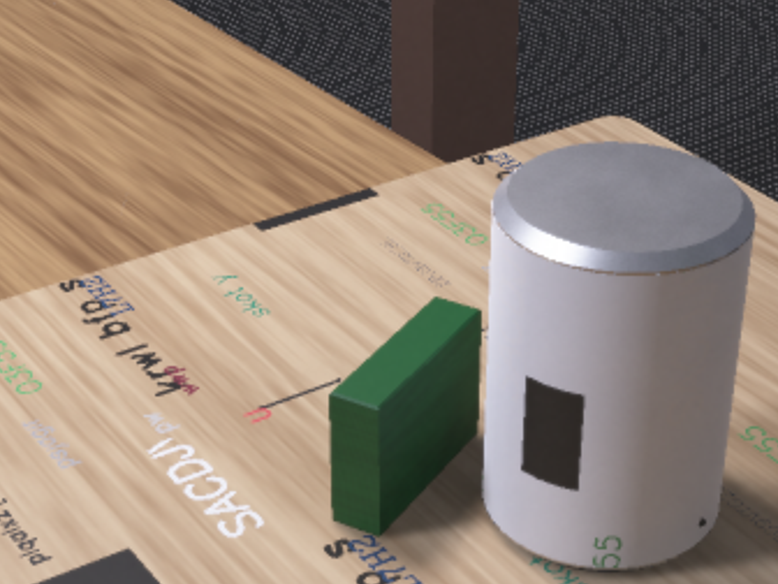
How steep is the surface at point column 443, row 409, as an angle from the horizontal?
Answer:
Roughly 90°.
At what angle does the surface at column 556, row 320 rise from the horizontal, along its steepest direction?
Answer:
Roughly 90°.
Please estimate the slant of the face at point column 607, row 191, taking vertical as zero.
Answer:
Roughly 90°.
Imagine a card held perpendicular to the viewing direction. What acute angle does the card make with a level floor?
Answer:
Roughly 59°.
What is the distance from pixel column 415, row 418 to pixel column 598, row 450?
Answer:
Roughly 66 mm.
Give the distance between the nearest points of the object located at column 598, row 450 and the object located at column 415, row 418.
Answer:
Roughly 14 mm.
